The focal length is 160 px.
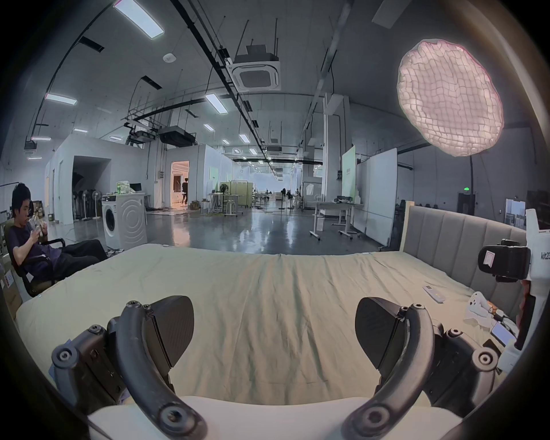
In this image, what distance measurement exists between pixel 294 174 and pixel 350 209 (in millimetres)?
4175

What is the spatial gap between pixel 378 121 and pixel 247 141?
623.0 centimetres

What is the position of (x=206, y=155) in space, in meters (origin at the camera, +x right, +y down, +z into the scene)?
(-3.016, -2.878, 6.386)

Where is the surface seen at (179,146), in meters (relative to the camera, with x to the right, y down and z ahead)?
(-4.399, -3.390, 6.156)

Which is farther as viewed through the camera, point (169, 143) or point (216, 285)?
point (169, 143)

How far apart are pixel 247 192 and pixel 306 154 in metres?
3.262

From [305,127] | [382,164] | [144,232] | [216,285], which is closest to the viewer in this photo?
[216,285]

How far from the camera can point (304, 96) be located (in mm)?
5186

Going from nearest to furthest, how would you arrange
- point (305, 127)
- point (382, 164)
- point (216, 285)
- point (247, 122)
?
point (216, 285)
point (382, 164)
point (247, 122)
point (305, 127)

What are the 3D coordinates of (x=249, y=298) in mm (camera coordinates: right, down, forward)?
(-93, 278, 534)

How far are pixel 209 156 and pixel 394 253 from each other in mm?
7469

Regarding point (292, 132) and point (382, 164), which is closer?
point (382, 164)

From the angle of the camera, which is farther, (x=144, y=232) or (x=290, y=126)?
(x=290, y=126)

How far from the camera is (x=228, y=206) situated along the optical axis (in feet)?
18.356

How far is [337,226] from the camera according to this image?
173.59 inches

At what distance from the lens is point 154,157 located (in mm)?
5589

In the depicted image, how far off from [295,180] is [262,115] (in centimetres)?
340.9

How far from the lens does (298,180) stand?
714.6 cm

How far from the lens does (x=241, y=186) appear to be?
22.126 feet

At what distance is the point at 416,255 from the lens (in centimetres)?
82.4

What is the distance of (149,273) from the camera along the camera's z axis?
0.600 metres

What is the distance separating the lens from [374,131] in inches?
237.65

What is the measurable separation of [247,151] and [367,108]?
5982 mm
